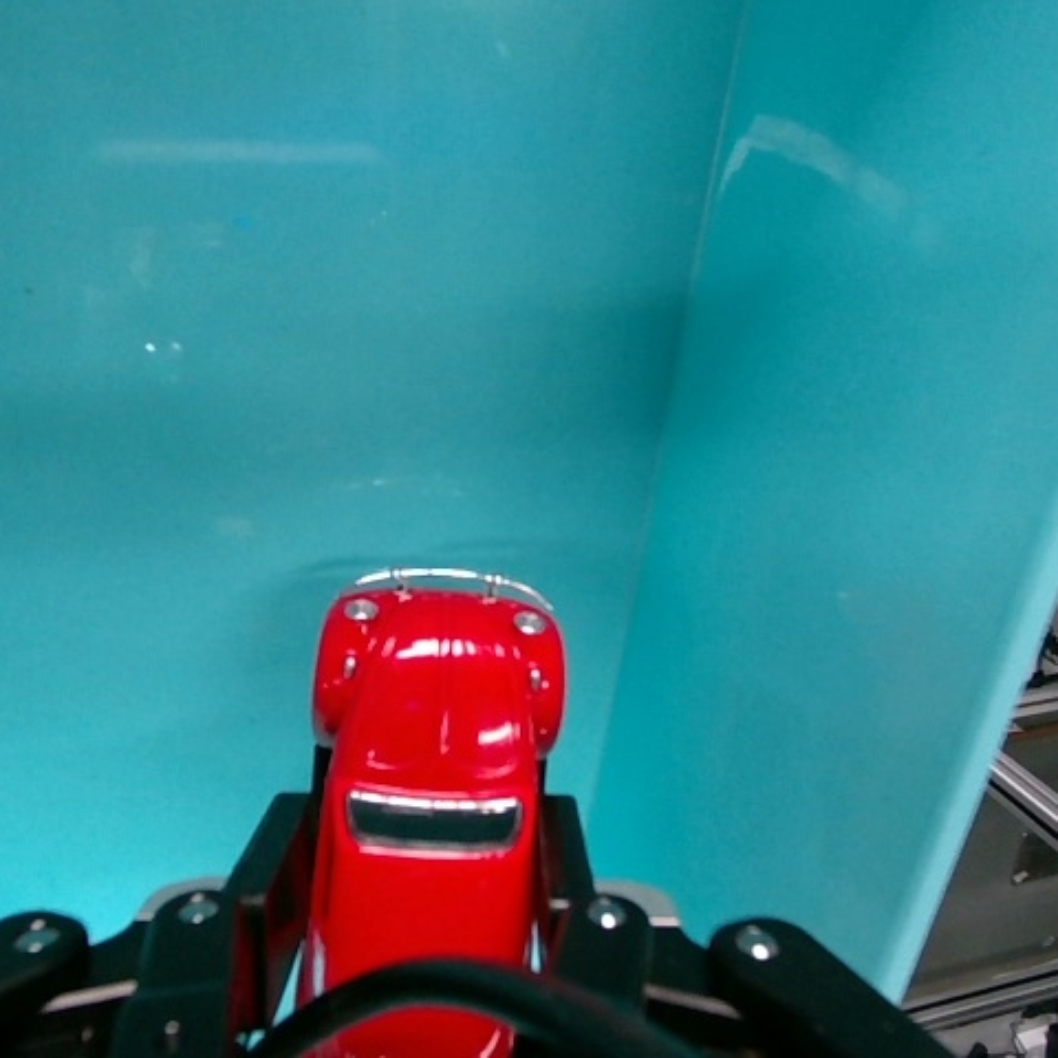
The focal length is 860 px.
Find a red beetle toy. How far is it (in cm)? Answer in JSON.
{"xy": [441, 682], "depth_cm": 14.3}
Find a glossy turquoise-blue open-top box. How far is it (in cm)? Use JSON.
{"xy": [730, 320], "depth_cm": 17.8}
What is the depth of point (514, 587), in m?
0.20
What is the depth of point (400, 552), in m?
0.20
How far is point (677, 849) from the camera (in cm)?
20.6
